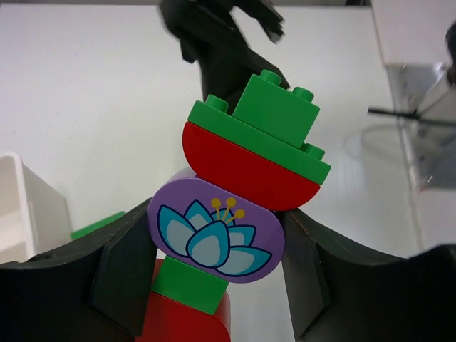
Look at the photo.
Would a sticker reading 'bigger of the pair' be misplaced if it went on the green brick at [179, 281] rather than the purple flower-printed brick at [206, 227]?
yes
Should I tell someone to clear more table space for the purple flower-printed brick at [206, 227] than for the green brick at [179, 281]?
yes
